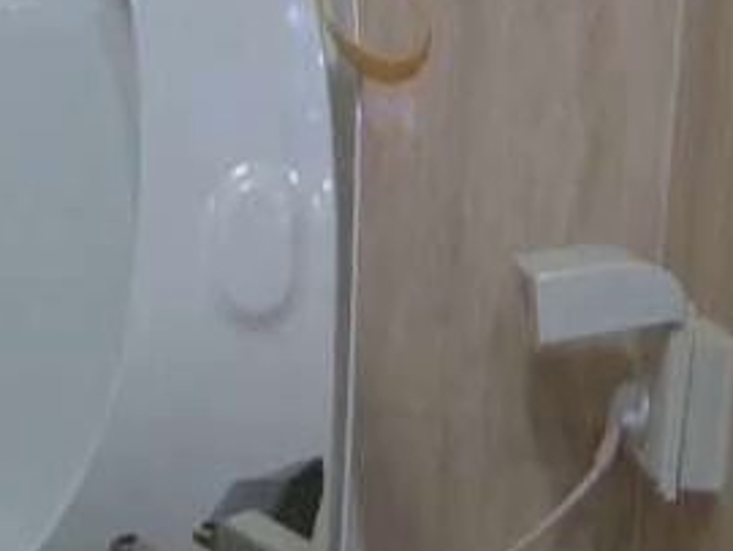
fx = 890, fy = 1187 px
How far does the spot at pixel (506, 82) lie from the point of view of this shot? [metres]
about 0.713 m
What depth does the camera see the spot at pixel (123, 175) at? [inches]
about 17.5 in
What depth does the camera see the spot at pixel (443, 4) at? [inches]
about 28.0 in
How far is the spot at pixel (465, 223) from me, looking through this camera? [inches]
about 28.0 in
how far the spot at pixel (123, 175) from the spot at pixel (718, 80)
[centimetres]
about 50.9 cm
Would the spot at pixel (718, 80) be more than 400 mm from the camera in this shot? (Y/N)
Y
